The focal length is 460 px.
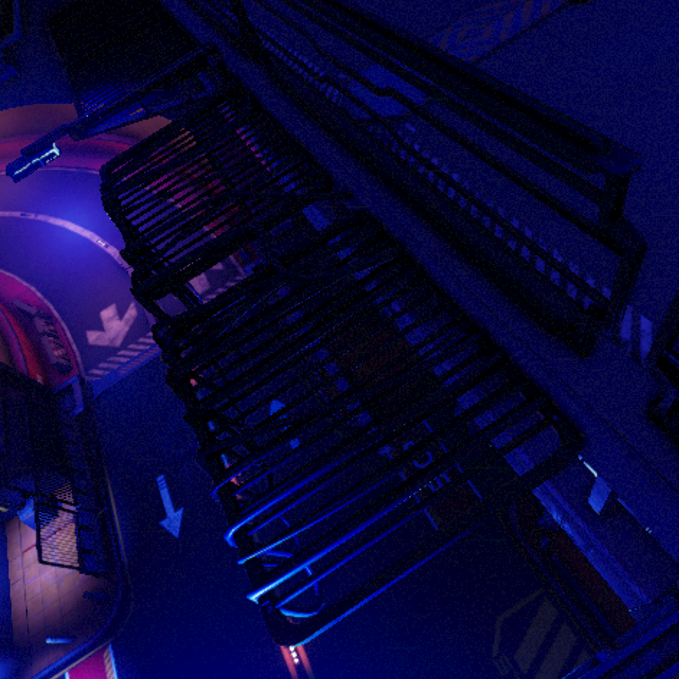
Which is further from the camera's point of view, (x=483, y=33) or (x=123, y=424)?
(x=123, y=424)

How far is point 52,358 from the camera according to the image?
78.6ft

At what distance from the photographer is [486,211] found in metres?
2.65

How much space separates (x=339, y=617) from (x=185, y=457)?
59.7 ft

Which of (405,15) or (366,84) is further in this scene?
(405,15)

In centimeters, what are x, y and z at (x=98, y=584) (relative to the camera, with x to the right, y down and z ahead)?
(-898, 924, 1706)

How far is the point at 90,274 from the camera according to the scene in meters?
28.8

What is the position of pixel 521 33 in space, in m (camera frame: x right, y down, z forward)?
(1.81, -2.98, 4.74)

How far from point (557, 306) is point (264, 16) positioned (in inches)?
252

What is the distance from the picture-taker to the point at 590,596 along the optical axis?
11.9 m

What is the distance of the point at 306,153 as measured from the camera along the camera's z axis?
5.08 m

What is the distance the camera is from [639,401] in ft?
7.56

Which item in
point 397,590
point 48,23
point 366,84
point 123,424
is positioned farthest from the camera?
point 123,424

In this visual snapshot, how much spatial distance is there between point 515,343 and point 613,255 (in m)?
0.93

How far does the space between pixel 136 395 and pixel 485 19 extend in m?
21.2

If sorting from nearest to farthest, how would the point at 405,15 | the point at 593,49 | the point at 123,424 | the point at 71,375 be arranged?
the point at 593,49, the point at 405,15, the point at 123,424, the point at 71,375

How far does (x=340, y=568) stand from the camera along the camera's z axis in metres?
14.7

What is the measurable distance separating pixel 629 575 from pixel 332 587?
12.5 metres

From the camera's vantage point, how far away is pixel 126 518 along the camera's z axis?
18520mm

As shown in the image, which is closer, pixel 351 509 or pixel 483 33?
pixel 483 33

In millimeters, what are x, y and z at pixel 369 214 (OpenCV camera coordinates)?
(288, -1111, 4276)

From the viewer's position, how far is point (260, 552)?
2849 mm

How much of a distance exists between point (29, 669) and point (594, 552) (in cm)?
2031
